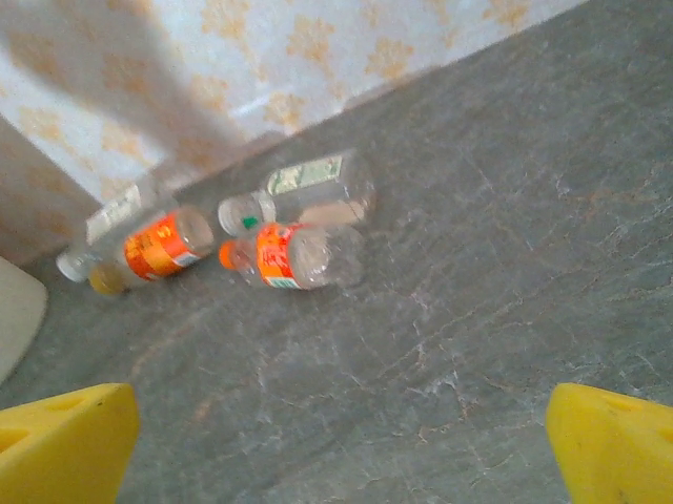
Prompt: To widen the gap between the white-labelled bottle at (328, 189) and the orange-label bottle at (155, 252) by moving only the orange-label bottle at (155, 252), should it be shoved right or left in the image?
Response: left

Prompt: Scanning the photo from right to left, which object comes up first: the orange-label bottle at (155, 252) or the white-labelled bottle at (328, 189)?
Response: the white-labelled bottle

